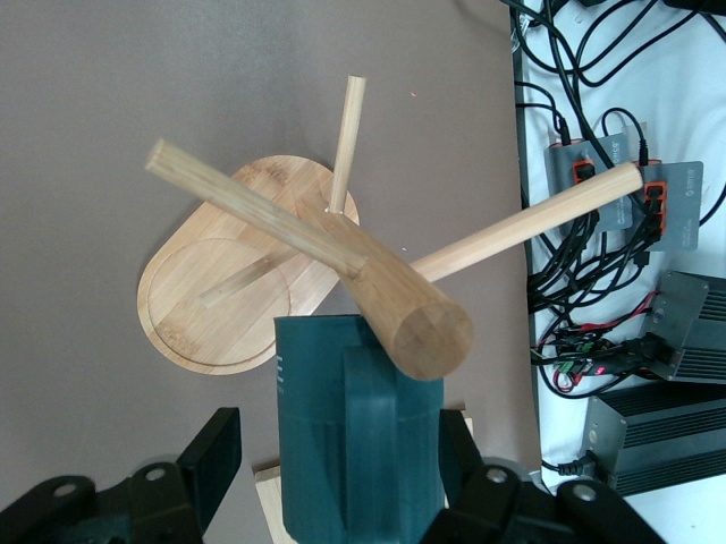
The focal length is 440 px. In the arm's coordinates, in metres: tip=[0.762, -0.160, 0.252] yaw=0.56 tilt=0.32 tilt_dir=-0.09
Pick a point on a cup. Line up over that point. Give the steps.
Cup: at (357, 452)
Where the gripper would land: (339, 443)
Error right in the image ≈ 0.003 m
Error up in the image ≈ 0.007 m (measured parallel to the ground, though from here the point appears below the landing spot)
Image right, in the arm's axes = (cos(yaw), sin(yaw)) = (cos(0.56), sin(0.56)) = (0.847, 0.531)
Image up, in the arm's axes = (-sin(yaw), cos(yaw)) = (-0.531, 0.847)
Move = error right * image right + error up * image up = 0.003 * (0.847, 0.531) + 0.007 * (-0.531, 0.847) = (-0.001, 0.008) m
New position = tip + move = (0.762, -0.160) + (-0.001, 0.008) = (0.761, -0.152) m
Distance to move = sqrt((-0.001)^2 + 0.008^2) = 0.008 m
Lined up to begin with (within 0.02 m)? 0.008 < 0.02, so yes
